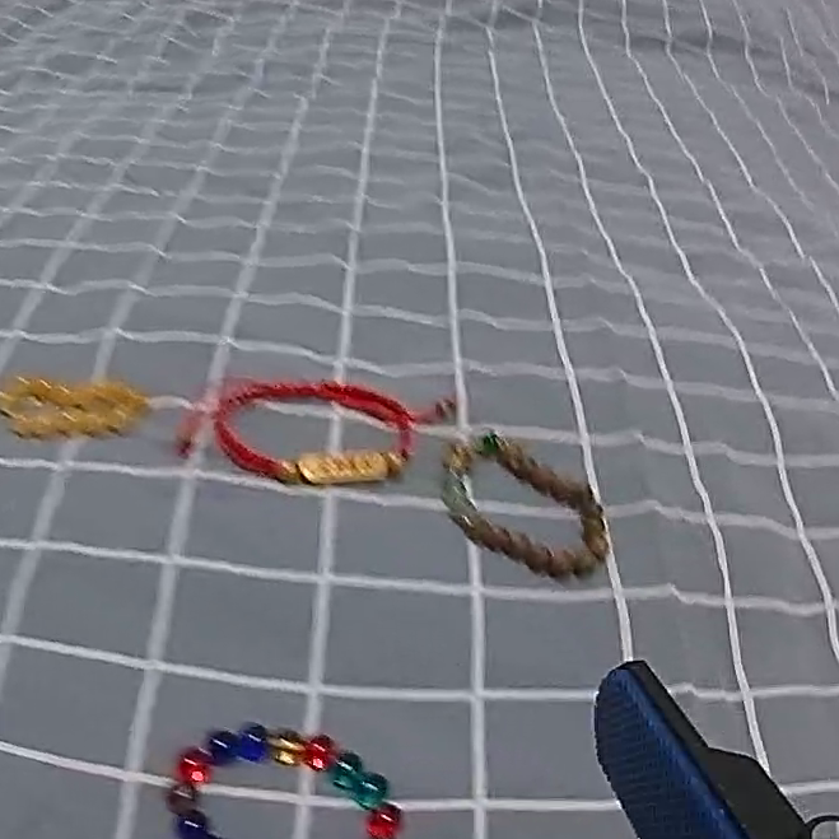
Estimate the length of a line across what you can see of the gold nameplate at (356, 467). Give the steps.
Real size ≈ 3.6 cm
Endpoints: (296, 470), (396, 466)
Size in the image = √((396 - 296)² + (470 - 466)²) = 100 px
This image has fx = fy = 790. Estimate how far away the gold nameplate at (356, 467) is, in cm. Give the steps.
Distance from the camera = focal length · real size / size in the image = 790 · 3.6 / 100 = 28.4 cm
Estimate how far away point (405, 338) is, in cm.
33.4
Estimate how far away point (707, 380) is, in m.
0.320
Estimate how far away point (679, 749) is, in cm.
8.5
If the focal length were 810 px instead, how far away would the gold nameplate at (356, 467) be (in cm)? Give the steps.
Distance from the camera = focal length · real size / size in the image = 810 · 3.6 / 100 = 29.2 cm
